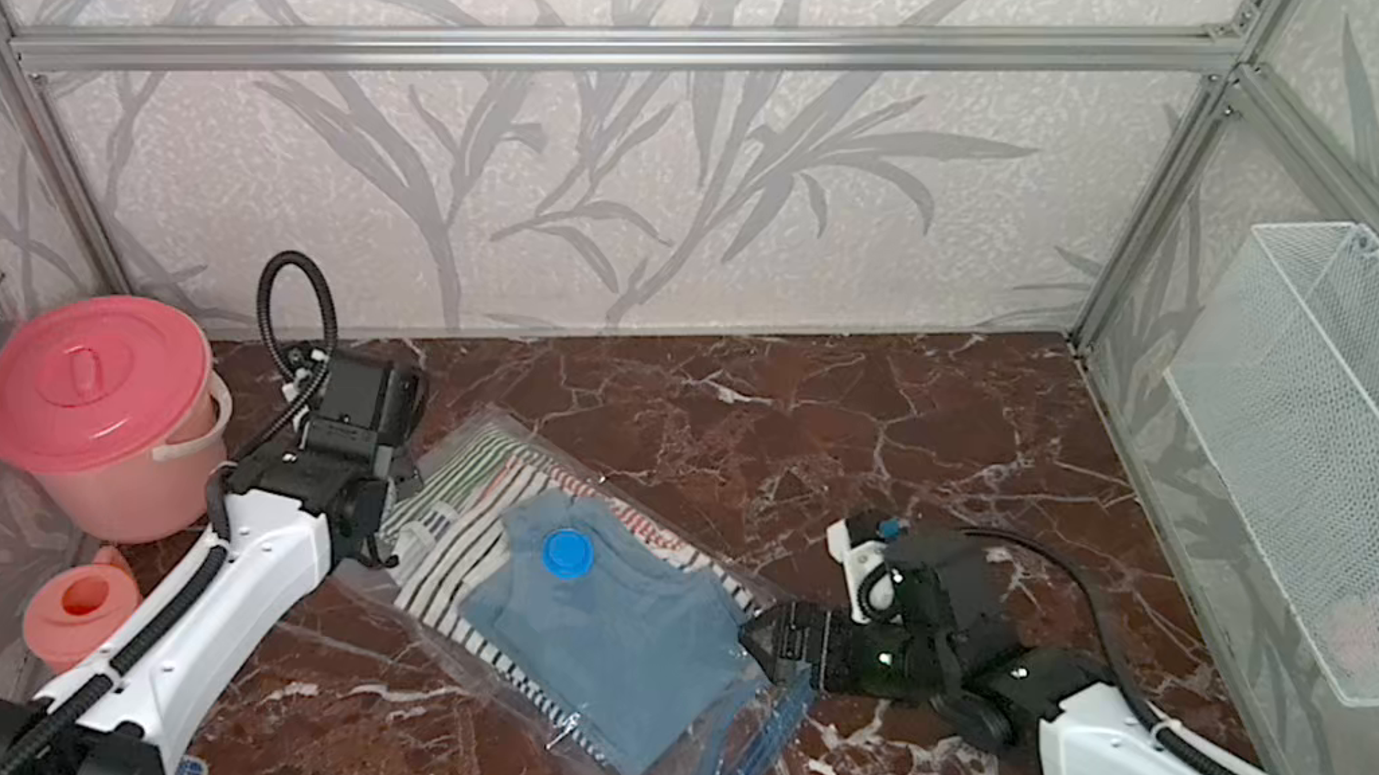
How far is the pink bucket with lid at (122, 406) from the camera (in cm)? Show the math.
True size ~ 18.8 cm
Edges: (43, 474), (202, 337)
Size in the image = sqrt((202 - 43)**2 + (474 - 337)**2) = 210 px
Focal length ~ 990 px
Depth = focal length * true size / size in the image = 990 * 18.8 / 210 = 88.6 cm
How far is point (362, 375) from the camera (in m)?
0.664
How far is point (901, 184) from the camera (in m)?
1.115
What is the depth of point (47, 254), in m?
1.065
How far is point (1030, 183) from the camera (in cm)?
111.5
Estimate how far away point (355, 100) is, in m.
1.027
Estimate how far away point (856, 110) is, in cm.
104.4
